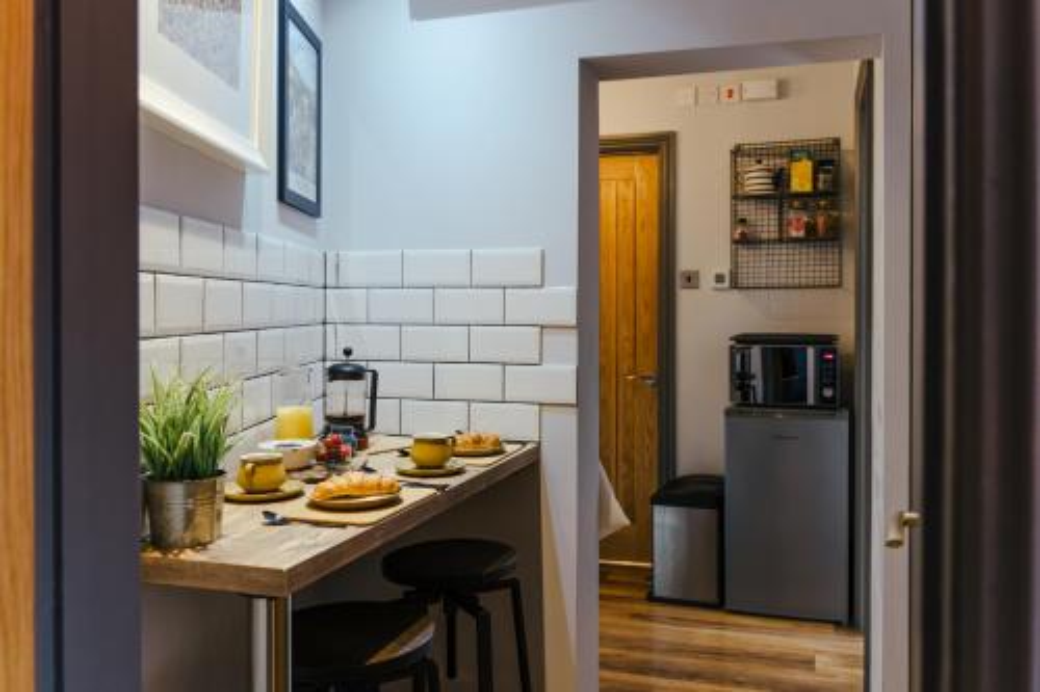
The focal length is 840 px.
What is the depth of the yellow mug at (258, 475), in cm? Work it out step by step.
Endpoints: (236, 474), (286, 474)
Actual size ≈ 10.0 cm
Size in the image = 286 - 236 = 50 px
Distance = focal length · actual size / size in the image = 840 · 10.0 / 50 = 168.0 cm
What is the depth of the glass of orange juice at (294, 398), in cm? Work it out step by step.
Endpoints: (291, 366), (294, 439)
Actual size ≈ 19.3 cm
Size in the image = √((294 - 291)² + (439 - 366)²) = 73 px
Distance = focal length · actual size / size in the image = 840 · 19.3 / 73 = 222.1 cm
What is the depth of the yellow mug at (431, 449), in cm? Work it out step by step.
Endpoints: (409, 451), (453, 451)
Actual size ≈ 10.2 cm
Size in the image = 453 - 409 = 44 px
Distance = focal length · actual size / size in the image = 840 · 10.2 / 44 = 194.7 cm
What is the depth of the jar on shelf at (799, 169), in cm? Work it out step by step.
Endpoints: (800, 150), (802, 193)
Actual size ≈ 21.5 cm
Size in the image = √((802 - 800)² + (193 - 150)²) = 43 px
Distance = focal length · actual size / size in the image = 840 · 21.5 / 43 = 420.0 cm
